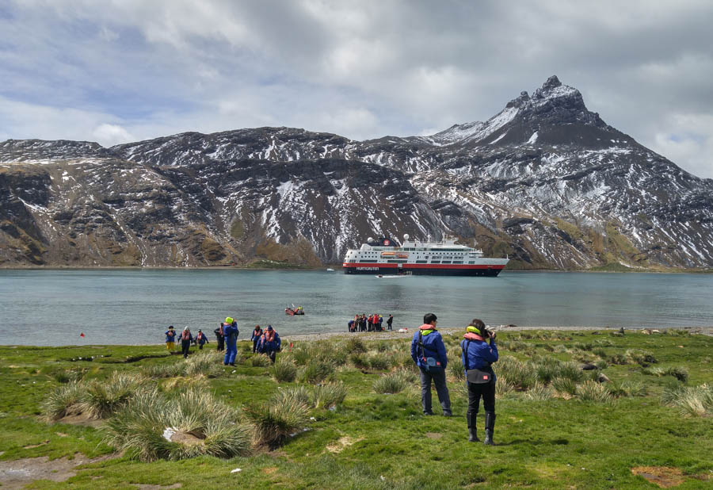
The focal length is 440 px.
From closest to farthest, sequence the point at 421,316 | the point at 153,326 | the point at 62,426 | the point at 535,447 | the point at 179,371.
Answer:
the point at 535,447 → the point at 62,426 → the point at 179,371 → the point at 153,326 → the point at 421,316

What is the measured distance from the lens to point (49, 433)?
28.6 feet

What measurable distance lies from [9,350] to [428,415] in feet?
82.4

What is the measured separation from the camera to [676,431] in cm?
795

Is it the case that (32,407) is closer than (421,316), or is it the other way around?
(32,407)

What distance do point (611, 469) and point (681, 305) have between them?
7356 cm

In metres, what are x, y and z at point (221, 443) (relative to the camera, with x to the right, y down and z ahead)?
(-2.28, 3.35, 7.51)

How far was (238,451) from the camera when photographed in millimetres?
7520

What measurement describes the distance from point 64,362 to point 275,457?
49.3 feet

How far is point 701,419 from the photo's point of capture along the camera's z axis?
8.52m

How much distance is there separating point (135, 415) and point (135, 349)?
1800cm

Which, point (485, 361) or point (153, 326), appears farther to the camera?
point (153, 326)

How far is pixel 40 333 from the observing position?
34844mm

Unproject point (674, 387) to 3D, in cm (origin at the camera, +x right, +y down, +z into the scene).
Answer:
(867, 388, 1213)

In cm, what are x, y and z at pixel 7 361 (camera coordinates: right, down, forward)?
(-1455, 484, 1855)

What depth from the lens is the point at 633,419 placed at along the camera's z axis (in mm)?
8883

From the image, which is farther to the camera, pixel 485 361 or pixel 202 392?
pixel 202 392

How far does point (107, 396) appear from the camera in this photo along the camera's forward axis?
9.88 m

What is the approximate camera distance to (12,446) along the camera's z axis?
7.86m

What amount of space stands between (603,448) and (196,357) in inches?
501

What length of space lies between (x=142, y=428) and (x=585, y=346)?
23.6 m

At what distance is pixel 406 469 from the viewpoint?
6.45 metres

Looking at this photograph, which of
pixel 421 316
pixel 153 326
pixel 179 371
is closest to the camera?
pixel 179 371
